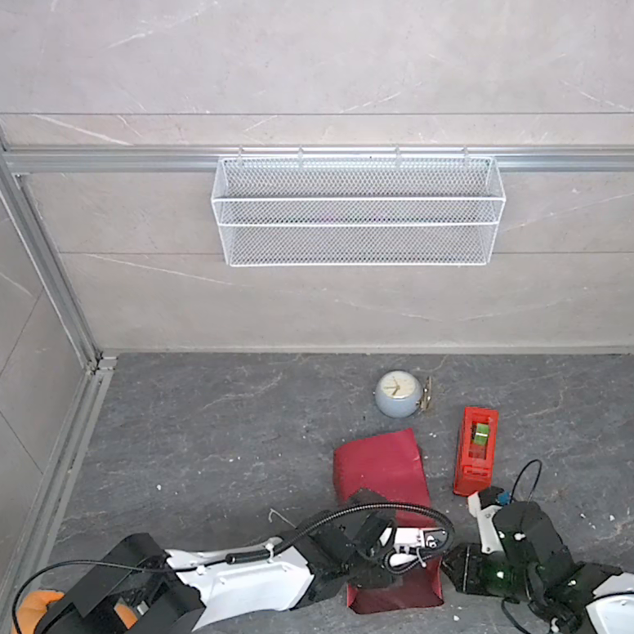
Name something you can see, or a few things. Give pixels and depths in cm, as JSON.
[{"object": "white wire mesh basket", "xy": [256, 221], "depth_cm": 95.2}, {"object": "small round white clock", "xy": [398, 393], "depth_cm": 110.8}]
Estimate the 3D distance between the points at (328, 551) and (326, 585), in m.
0.044
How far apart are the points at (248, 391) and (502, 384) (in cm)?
50.0
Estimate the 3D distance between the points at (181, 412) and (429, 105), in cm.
68.3
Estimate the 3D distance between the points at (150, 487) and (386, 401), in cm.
44.8
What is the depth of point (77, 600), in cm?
48.2
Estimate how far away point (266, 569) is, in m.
0.588
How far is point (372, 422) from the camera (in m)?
1.113
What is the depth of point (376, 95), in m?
0.872
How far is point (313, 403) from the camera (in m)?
1.151
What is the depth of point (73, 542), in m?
0.971
